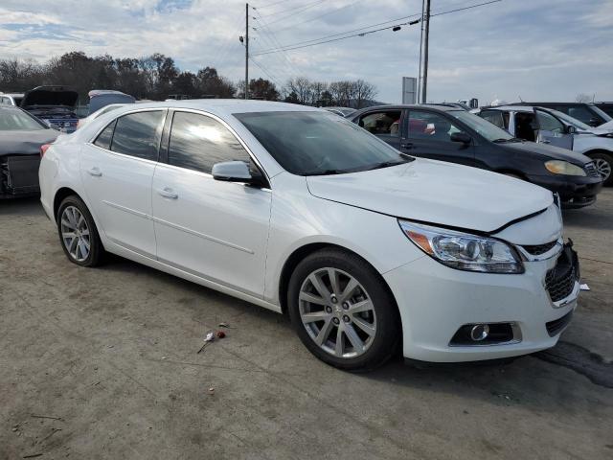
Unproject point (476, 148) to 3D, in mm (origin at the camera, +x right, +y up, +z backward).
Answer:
(2326, 1120, -6938)

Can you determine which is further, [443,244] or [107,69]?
[107,69]

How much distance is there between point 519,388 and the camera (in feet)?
9.48

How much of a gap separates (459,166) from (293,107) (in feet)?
4.71

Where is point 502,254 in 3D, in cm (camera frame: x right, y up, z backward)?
(101, -13, -262)

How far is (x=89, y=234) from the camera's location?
4613mm

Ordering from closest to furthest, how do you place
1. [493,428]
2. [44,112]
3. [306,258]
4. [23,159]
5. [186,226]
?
[493,428]
[306,258]
[186,226]
[23,159]
[44,112]

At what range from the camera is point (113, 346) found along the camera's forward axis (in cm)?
335

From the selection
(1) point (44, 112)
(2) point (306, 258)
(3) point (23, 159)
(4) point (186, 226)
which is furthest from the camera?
(1) point (44, 112)

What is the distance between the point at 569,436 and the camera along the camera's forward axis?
2.47 meters

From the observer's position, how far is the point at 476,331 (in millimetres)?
2645

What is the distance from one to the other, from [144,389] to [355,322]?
1251 mm

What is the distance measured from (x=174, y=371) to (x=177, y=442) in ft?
2.18

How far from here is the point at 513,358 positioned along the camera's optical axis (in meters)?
2.72

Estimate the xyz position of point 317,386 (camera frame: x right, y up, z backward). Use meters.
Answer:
(0.06, -0.89, -2.88)

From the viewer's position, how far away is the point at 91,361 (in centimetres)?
315

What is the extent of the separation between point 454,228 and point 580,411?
1.18 m

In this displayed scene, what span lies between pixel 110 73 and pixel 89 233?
56156 mm

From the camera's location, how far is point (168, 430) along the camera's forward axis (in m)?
2.51

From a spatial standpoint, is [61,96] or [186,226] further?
[61,96]

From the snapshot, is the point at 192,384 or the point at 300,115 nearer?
the point at 192,384

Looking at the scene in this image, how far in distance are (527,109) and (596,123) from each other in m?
2.67

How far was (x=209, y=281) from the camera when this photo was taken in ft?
12.0
